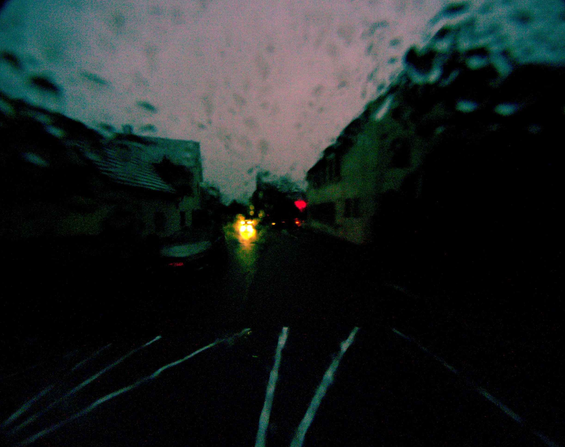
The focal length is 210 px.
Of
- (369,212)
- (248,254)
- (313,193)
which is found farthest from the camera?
(313,193)

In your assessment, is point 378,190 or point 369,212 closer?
point 378,190

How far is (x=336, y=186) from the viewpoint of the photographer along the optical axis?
14009 mm

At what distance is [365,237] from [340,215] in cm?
357

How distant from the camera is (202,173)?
25.6 meters

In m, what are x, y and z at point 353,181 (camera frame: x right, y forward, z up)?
(3.74, 10.95, 2.19)

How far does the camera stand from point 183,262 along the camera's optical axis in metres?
6.30

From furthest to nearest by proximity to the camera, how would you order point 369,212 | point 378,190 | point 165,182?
point 165,182 → point 369,212 → point 378,190

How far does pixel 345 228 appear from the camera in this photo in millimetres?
12209

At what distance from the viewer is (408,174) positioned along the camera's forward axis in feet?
31.5

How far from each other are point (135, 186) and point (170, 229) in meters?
4.62

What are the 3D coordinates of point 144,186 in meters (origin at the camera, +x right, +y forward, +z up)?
(-7.46, 11.55, 1.98)

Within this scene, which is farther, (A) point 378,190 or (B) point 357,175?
(B) point 357,175

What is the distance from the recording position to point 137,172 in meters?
12.3

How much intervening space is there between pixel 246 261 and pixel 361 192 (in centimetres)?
619

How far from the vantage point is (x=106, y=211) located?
9122 mm

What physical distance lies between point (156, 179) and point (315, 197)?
13860 mm

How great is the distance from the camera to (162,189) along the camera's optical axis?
44.1ft

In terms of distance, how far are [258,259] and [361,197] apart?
5637mm

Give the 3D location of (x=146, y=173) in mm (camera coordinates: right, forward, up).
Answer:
(-8488, 13314, 3105)

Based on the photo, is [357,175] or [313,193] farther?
[313,193]

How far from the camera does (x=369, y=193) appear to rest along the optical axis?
964 cm

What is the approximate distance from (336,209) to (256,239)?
770cm
